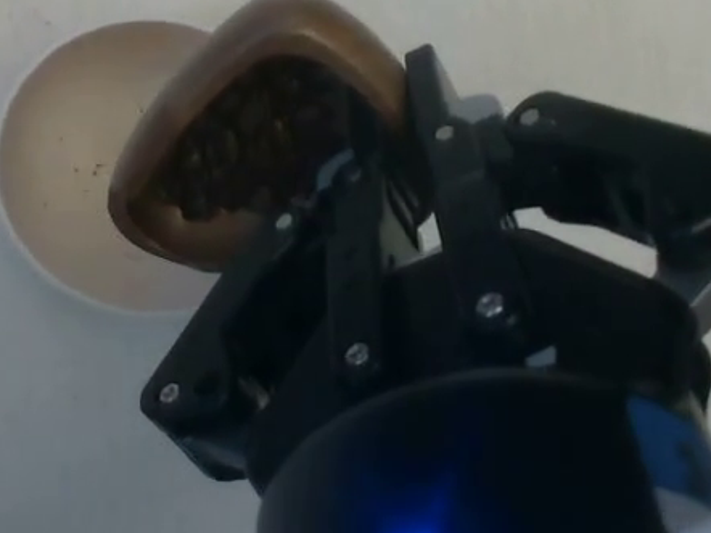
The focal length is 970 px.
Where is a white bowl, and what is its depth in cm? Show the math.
Location: (71, 116)
Edge pixels: (98, 29), (107, 306)
Apparent span = sqrt((107 - 98)^2 + (306 - 29)^2) = 277 px
Real span ≈ 10.8 cm
Depth = focal length * real span / apparent span = 970 * 10.8 / 277 = 37.8 cm
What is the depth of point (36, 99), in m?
0.375
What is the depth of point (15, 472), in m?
0.481
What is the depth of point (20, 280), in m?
0.442
